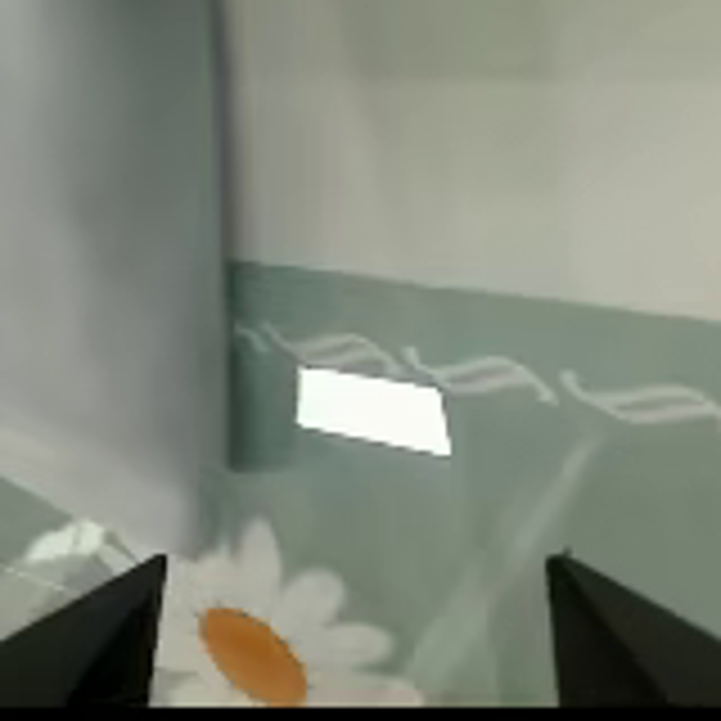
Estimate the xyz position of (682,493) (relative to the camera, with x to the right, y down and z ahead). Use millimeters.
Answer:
(61, 25, 195)

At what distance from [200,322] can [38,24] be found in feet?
0.238

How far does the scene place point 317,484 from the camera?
0.820 ft

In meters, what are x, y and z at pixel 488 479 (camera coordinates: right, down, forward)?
(0.027, 0.025, 0.220)

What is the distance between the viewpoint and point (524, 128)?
0.176 meters

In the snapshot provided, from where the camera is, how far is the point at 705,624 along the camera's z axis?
207mm

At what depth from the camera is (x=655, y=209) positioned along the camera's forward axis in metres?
0.171

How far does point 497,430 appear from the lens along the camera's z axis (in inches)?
8.34

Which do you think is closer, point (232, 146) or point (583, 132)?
point (583, 132)

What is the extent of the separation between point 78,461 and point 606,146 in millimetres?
183

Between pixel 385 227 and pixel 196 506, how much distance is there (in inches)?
4.45

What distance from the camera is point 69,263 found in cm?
25.3

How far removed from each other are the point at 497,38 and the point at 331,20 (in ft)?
0.104

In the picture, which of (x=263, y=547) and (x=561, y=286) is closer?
(x=561, y=286)

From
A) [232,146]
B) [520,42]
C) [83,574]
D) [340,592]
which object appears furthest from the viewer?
[83,574]

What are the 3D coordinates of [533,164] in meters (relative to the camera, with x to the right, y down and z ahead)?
(0.030, -0.034, 0.178)

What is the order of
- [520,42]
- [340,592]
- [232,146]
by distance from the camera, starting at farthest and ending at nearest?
1. [340,592]
2. [232,146]
3. [520,42]

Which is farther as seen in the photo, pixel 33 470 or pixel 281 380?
pixel 33 470

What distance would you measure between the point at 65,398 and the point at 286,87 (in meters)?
0.123

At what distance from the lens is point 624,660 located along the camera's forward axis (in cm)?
15.5

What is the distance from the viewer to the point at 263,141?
206mm

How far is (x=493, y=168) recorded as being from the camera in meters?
0.183
